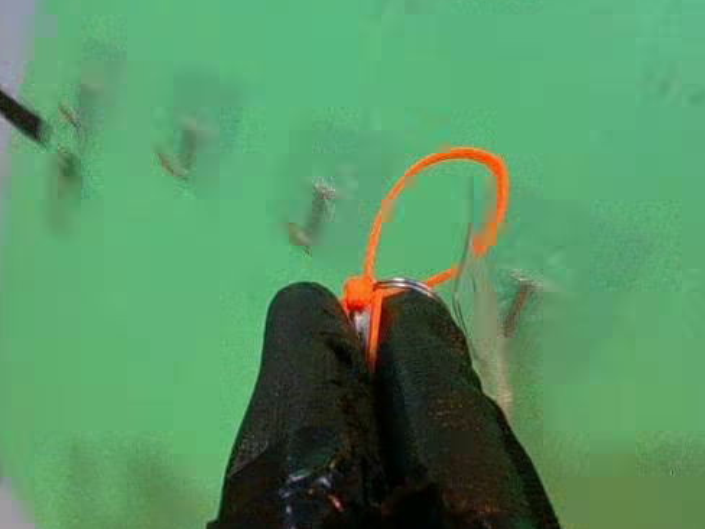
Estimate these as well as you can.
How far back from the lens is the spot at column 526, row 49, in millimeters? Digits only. 178
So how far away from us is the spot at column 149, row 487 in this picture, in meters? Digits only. 0.289
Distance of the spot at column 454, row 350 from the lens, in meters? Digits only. 0.079
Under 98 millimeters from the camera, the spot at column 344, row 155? no
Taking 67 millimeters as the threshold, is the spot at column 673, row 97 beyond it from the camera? yes
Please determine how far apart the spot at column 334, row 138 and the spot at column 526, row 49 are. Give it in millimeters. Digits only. 73
